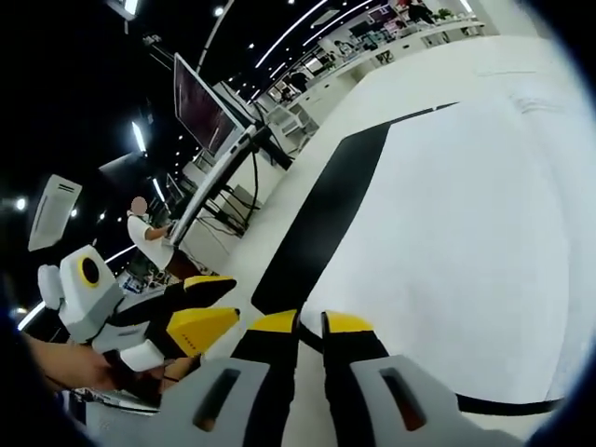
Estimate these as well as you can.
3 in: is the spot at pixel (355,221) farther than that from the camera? Yes.
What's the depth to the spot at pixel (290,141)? About 119.7 in.
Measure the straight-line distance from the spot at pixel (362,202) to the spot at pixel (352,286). About 3.6 in.
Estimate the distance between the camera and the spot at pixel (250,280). About 10.3 in.
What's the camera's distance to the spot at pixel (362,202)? About 7.7 in.
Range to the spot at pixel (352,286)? About 5.6 in.
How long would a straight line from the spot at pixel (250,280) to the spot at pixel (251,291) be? About 0.9 in.
